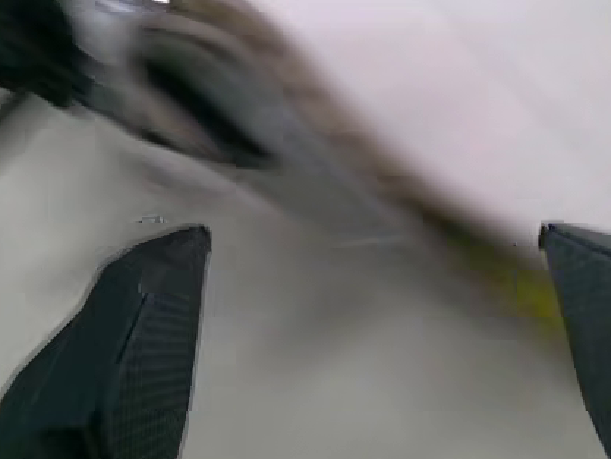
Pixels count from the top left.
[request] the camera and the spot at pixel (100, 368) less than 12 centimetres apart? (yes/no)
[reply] Yes.
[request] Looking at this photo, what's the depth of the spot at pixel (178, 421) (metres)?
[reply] ~0.082 metres.
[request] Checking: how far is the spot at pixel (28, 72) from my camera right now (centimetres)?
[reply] ~16.3 centimetres.
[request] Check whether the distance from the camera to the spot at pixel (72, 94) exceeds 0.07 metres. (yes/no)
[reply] Yes.
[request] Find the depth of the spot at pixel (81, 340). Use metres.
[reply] ~0.066 metres.
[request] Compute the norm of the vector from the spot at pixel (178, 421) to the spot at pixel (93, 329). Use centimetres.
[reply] ~2.2 centimetres.
